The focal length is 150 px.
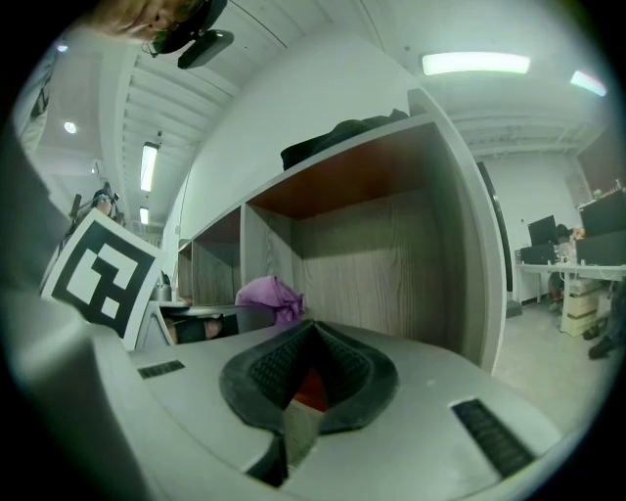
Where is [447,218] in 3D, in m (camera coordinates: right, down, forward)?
(0.142, -0.029, 0.122)

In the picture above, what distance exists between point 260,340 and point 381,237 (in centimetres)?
21.6

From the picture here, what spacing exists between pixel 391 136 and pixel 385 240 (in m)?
0.15

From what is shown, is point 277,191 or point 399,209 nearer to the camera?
point 277,191

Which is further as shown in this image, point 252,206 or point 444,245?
point 252,206

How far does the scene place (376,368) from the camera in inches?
1.86

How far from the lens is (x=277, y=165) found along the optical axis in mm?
381

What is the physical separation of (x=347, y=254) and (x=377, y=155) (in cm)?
16.4

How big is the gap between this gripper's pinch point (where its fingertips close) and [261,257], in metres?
0.14

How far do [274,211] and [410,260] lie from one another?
237 mm

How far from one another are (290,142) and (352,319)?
0.46 meters

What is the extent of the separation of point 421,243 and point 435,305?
0.312ft

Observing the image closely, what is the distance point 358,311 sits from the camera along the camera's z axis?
0.763 feet

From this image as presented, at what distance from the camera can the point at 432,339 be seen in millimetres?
162

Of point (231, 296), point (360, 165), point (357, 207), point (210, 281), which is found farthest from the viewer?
point (231, 296)

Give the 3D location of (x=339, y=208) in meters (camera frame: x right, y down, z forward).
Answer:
(0.050, -0.070, 0.267)

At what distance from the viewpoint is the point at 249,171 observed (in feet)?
1.53

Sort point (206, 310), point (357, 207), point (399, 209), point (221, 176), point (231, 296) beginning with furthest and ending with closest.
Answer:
point (221, 176)
point (231, 296)
point (357, 207)
point (399, 209)
point (206, 310)

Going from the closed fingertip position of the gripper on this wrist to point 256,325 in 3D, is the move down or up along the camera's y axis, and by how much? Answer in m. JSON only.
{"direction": "down", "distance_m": 0.024}

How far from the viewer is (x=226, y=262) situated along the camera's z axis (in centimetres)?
45.4

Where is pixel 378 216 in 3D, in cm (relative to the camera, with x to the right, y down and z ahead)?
(10.7, -4.9, 22.8)

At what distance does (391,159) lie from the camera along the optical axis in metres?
0.13

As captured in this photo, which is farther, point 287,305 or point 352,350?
point 287,305

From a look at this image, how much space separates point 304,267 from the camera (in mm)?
300

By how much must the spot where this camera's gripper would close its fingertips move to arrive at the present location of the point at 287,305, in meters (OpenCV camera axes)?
(-0.024, 0.016, 0.057)

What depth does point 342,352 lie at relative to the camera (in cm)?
7.1

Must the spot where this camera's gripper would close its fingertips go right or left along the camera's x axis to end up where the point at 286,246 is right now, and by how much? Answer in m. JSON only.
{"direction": "left", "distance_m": 0.044}
